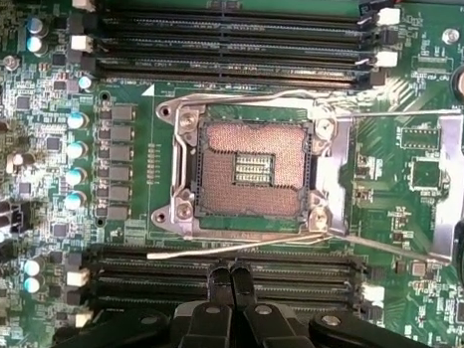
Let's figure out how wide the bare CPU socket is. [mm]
58

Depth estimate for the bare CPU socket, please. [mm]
207

